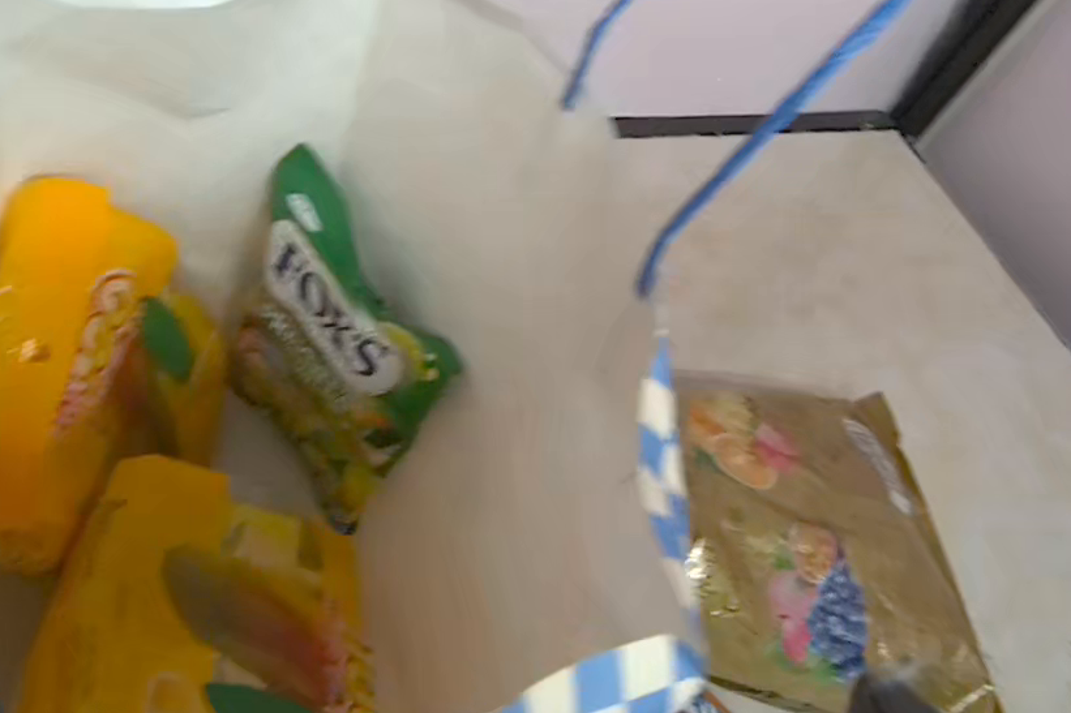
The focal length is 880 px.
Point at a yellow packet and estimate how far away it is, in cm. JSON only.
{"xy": [202, 625], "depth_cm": 33.6}
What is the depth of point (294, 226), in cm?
40.6
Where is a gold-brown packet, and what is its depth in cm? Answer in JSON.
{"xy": [819, 571], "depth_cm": 42.6}
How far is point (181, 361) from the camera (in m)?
0.417
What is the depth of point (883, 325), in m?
0.667
